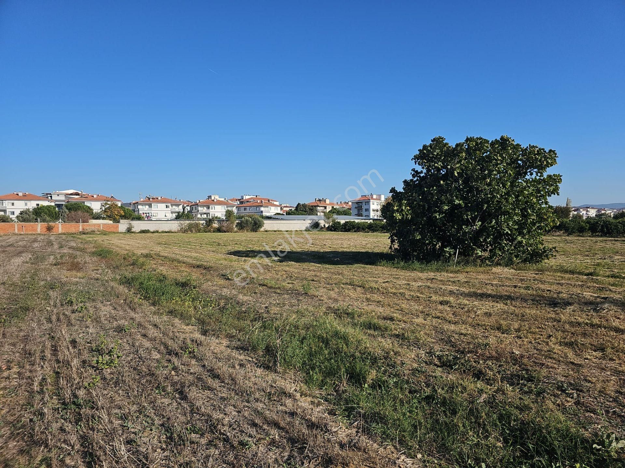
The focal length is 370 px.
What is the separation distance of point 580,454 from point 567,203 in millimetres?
63179

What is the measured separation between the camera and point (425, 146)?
15.3 m

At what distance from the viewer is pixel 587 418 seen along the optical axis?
139 inches

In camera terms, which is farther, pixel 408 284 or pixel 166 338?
pixel 408 284

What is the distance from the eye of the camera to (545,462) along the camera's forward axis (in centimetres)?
294

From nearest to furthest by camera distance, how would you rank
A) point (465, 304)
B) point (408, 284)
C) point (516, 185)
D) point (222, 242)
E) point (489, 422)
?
point (489, 422), point (465, 304), point (408, 284), point (516, 185), point (222, 242)

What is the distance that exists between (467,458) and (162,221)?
61.4 metres

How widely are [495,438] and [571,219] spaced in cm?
4733

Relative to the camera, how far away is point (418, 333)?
6.12m

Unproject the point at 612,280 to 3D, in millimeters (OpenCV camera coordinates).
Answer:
(9000, 1392, 10953)

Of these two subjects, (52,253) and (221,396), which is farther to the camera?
(52,253)

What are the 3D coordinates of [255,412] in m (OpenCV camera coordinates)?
(-0.58, 1.83, 3.75)

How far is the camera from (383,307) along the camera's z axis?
811 centimetres

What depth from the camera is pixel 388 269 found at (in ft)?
47.1

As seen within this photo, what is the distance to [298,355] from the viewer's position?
517 cm

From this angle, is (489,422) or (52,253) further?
(52,253)

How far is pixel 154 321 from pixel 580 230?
44.7m

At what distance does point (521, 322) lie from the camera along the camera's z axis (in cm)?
676

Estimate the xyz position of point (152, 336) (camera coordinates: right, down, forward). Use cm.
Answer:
(-271, 173, 618)

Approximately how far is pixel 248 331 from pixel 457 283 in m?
7.11

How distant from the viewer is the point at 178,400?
3990 millimetres

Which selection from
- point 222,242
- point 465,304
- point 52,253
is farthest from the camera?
point 222,242

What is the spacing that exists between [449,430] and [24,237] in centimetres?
4911
